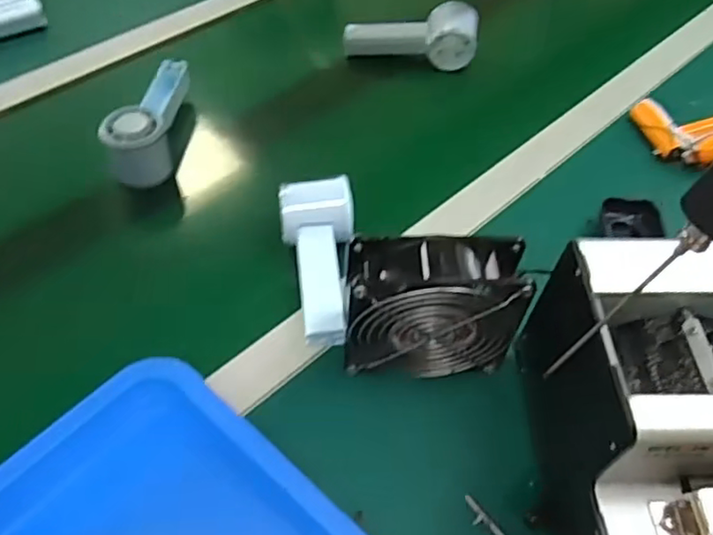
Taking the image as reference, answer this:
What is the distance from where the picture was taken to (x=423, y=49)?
715 mm

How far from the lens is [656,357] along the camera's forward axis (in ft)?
1.335

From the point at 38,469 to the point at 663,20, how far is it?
1207mm

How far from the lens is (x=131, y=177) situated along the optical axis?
0.582 metres

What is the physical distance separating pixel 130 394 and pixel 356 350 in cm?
15.8

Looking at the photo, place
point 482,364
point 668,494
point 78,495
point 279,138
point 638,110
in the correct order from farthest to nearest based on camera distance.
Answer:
point 279,138
point 638,110
point 482,364
point 78,495
point 668,494

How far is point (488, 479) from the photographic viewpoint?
0.453 m

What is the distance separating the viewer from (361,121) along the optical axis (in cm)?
87.3

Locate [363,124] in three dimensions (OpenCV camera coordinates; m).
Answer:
(0.009, -0.203, 0.875)

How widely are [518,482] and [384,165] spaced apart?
554mm

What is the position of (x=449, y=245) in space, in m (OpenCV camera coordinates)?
(0.060, -0.014, 0.404)

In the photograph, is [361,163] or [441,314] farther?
[361,163]

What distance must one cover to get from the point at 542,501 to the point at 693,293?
0.166 metres

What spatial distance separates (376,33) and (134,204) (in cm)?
34.3

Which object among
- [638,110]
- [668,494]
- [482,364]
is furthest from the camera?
[638,110]

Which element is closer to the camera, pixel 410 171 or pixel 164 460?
pixel 164 460

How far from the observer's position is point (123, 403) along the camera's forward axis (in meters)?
0.426

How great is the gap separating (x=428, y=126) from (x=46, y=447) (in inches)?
24.73

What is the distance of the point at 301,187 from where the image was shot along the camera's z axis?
1.718 ft

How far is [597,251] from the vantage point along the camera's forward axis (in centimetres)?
36.7

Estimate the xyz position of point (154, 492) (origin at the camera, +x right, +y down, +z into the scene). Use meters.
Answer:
(-0.140, 0.155, 0.435)

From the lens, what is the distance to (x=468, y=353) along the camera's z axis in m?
0.454

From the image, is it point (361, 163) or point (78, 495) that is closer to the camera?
point (78, 495)
